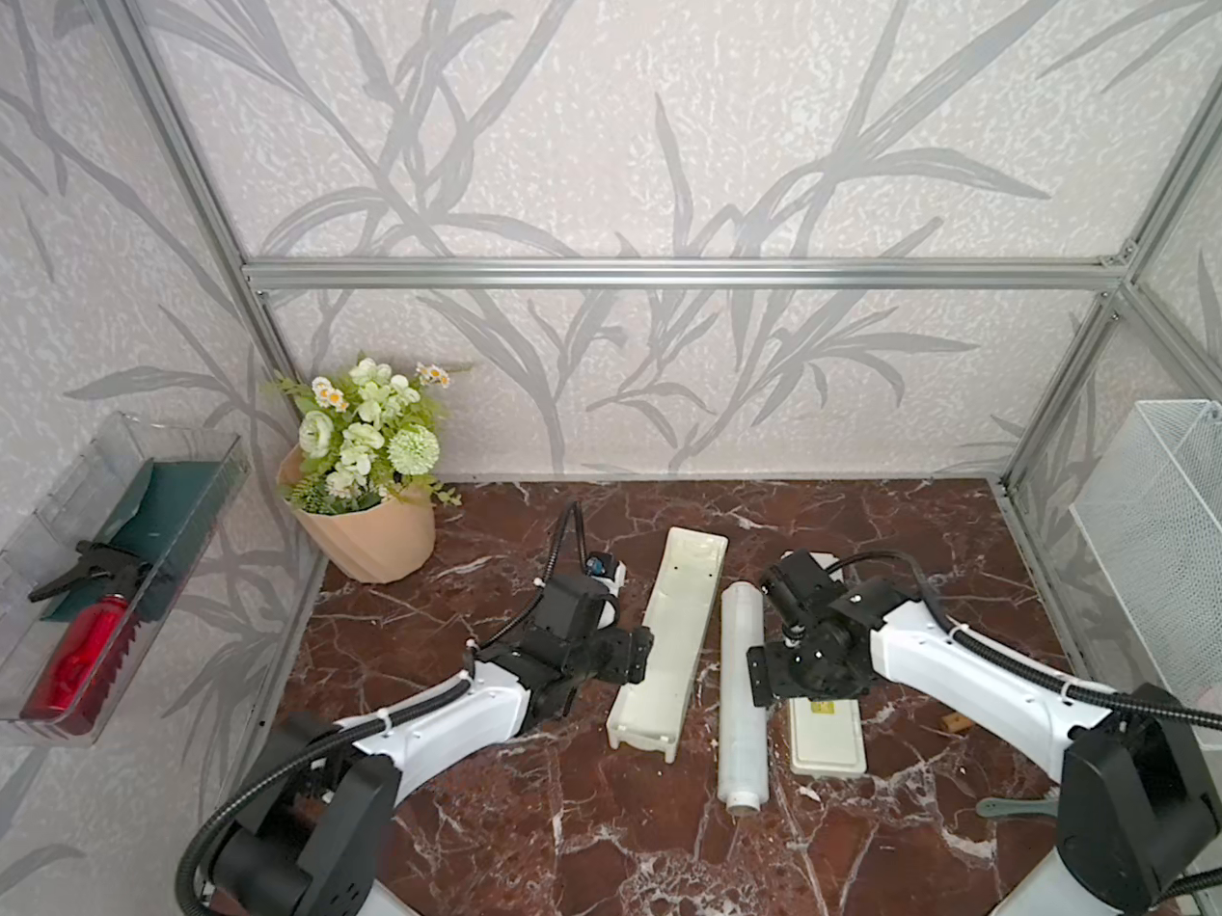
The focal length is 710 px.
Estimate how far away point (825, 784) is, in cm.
89.2
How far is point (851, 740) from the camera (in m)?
0.90
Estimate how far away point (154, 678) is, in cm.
82.8
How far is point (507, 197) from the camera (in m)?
0.91
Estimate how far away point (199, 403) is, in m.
0.91
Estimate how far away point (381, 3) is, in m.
0.75
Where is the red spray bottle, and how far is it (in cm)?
(88, 655), 59.6 cm
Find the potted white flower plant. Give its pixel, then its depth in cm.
(359, 471), 88.5 cm
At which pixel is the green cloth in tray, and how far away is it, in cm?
(159, 525), 74.0 cm
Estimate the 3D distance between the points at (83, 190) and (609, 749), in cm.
84.1
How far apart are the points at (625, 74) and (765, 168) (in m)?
0.20
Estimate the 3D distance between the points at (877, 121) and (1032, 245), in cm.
28.8
